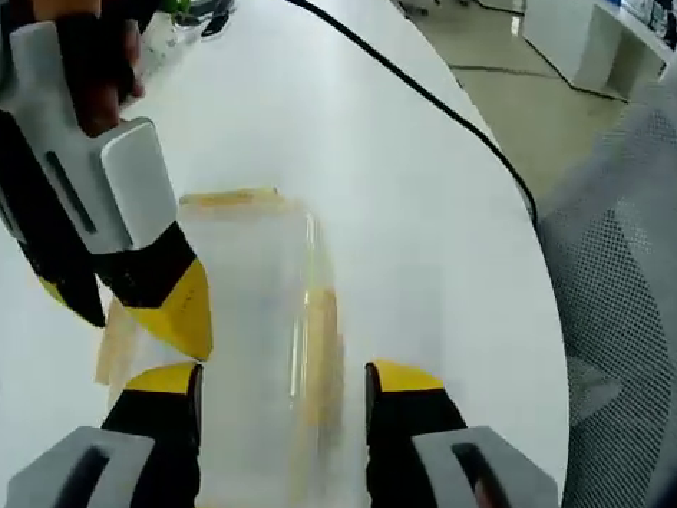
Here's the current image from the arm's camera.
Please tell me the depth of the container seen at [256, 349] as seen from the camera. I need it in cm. Approximately 19.9 cm
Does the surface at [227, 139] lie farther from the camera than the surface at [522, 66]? No
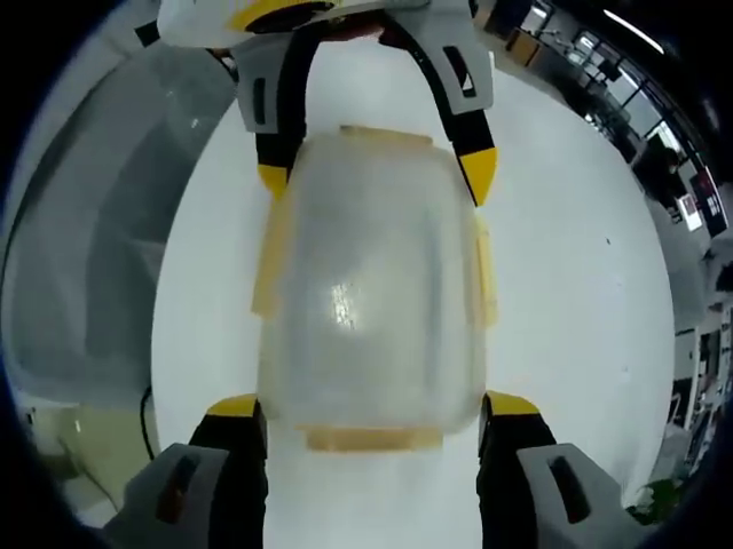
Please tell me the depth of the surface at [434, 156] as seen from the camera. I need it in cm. Approximately 16.1 cm
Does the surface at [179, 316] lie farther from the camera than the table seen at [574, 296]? No
